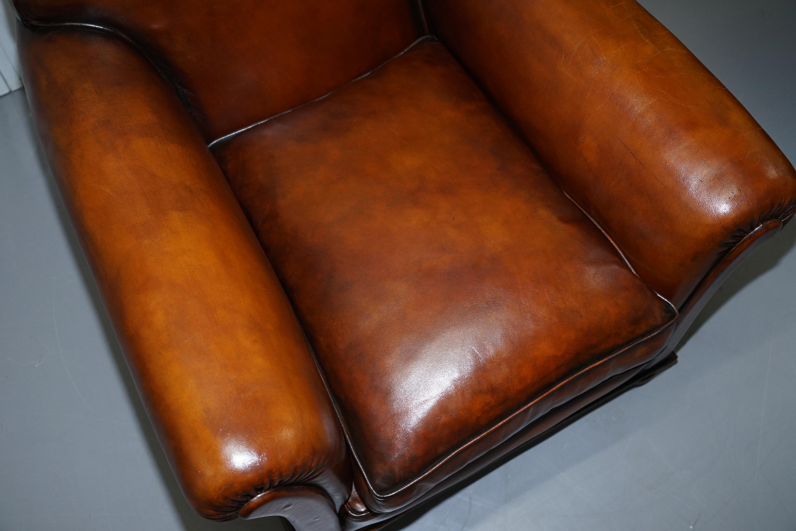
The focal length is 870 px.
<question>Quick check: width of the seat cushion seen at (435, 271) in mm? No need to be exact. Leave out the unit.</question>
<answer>500</answer>
